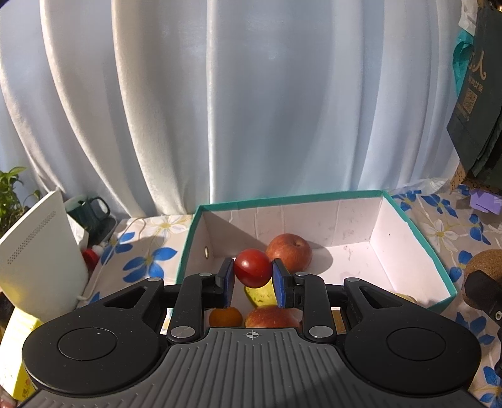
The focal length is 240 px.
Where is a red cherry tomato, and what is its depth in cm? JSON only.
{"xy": [253, 272], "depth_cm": 13.0}
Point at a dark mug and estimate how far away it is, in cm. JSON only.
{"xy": [94, 210], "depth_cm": 46.0}
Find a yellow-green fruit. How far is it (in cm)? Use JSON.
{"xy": [260, 293], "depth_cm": 26.3}
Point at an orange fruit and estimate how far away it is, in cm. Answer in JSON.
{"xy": [225, 316], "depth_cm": 25.6}
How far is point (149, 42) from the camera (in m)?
0.279
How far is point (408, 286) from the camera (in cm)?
25.6
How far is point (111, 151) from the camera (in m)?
0.405
